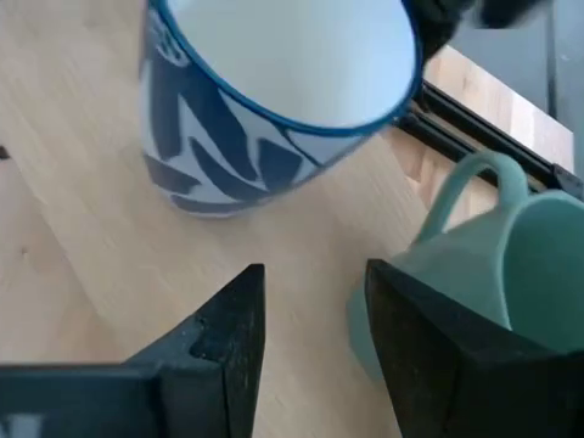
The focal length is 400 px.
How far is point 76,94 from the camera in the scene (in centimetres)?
18.5

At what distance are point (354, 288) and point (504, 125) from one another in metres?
0.480

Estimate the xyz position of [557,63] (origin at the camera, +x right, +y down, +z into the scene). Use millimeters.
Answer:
(1632, -954, 2498)

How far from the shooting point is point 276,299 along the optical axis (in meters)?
0.198

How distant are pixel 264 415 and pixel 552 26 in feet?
10.721

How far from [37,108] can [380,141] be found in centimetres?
19.5

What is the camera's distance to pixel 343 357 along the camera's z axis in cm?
20.4

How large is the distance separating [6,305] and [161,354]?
27.1cm

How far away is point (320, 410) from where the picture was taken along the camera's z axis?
18.9 centimetres

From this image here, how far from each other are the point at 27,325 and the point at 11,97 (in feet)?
0.548

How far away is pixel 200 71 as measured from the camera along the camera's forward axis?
0.091m

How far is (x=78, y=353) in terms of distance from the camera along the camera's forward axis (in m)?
0.272

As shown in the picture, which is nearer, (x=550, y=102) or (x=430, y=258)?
(x=430, y=258)

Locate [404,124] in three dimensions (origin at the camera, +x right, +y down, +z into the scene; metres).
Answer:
(0.133, -0.112, 0.478)

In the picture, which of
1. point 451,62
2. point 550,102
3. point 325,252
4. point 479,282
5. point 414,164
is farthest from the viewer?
point 550,102

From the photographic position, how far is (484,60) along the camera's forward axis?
85.27 inches

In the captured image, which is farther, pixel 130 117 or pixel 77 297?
pixel 77 297

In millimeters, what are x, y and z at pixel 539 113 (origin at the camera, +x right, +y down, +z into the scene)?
(385, -164, 632)

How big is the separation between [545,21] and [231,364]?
10.783 feet

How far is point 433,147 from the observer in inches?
19.64

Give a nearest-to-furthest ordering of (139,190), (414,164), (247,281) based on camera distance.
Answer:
(247,281), (139,190), (414,164)

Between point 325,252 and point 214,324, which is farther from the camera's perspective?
point 325,252

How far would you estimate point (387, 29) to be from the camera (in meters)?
0.130
